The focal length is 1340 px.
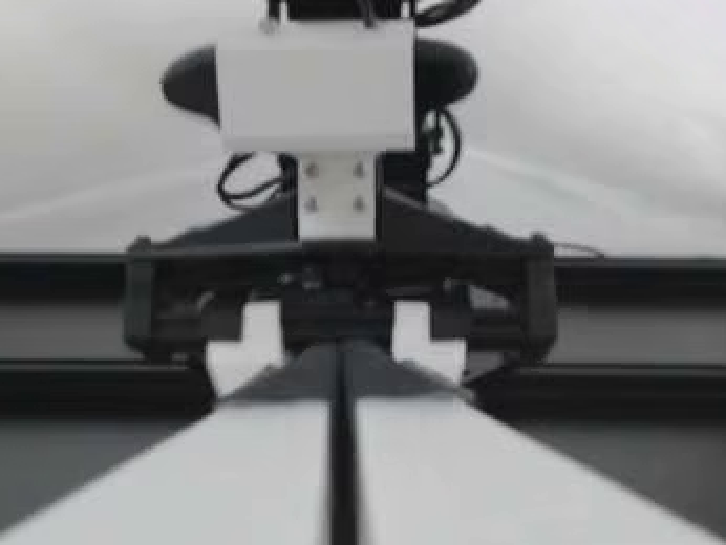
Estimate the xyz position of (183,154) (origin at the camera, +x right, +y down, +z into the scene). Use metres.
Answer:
(-0.133, -0.088, 0.998)

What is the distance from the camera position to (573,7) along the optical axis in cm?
96.2

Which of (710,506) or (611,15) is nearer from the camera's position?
(710,506)

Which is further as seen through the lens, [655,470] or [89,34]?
[89,34]

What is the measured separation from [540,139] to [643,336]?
18.4cm

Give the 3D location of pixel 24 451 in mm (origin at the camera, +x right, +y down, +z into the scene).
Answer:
(-189, 100, 743)

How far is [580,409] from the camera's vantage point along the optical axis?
797mm

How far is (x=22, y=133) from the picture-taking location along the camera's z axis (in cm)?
98.8

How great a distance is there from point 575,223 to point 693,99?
125mm

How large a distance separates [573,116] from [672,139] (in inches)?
3.03

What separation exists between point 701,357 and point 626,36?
0.251 m

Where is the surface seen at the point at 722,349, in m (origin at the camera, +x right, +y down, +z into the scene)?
(0.236, 0.050, 0.878)

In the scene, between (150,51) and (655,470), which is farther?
(150,51)

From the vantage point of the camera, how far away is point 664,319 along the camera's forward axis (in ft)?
3.015

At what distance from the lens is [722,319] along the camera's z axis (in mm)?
920

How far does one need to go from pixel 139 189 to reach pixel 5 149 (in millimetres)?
102

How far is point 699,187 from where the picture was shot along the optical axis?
3.327ft

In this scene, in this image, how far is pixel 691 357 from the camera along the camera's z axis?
0.859 metres

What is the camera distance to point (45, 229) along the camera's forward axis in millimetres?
1016

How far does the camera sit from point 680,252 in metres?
1.030
